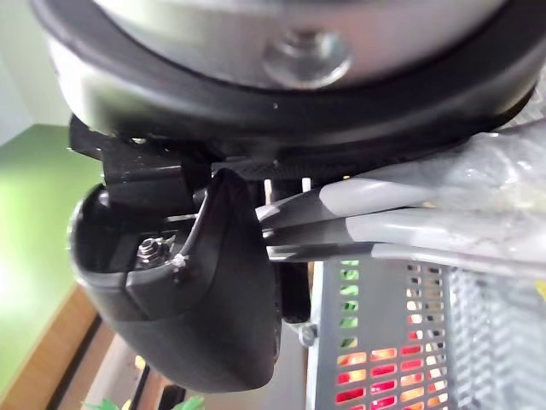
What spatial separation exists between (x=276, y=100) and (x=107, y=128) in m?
0.039

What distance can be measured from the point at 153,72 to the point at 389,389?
26.8 cm

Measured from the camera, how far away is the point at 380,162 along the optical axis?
0.215ft

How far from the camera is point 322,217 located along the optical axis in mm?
76

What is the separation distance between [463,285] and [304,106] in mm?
276

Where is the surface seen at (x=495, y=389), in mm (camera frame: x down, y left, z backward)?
(157, -187, -215)

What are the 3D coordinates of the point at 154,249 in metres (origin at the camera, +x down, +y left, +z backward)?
(0.009, 0.028, -0.058)

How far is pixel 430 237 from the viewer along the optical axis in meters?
0.061

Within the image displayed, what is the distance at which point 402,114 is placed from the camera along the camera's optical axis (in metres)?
0.051

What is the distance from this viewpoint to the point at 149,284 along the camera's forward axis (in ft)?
0.161

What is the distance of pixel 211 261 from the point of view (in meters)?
0.055

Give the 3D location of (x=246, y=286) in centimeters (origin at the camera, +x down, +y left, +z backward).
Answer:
(2.1, 0.8, -6.8)

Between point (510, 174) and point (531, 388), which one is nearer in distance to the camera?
point (510, 174)

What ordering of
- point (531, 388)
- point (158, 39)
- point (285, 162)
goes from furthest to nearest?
1. point (531, 388)
2. point (285, 162)
3. point (158, 39)

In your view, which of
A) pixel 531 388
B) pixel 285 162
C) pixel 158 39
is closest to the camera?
pixel 158 39

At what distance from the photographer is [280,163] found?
0.067 m

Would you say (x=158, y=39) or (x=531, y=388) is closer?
(x=158, y=39)

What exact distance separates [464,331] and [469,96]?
26.7 centimetres

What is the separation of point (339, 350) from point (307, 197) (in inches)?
6.77

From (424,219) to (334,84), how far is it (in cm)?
3.8

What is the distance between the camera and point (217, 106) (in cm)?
4.9

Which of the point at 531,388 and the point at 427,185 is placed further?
the point at 531,388

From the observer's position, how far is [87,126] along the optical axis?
6.2cm
